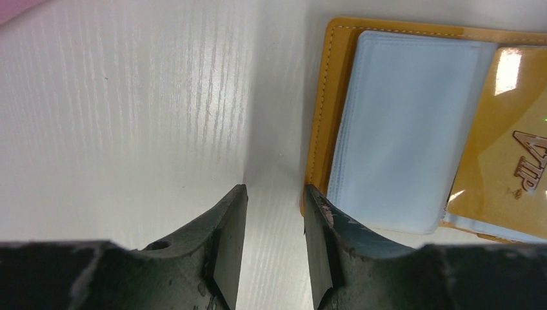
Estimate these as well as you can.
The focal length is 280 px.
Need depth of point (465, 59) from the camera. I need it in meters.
About 0.123 m from the camera.
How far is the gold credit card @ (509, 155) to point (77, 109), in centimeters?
About 21.6 cm apart.
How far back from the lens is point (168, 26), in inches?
The camera is 5.0 in from point (168, 26).
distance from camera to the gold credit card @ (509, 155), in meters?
0.132 m, roughly.
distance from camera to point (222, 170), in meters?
Around 0.152 m.
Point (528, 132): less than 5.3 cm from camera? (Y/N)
N
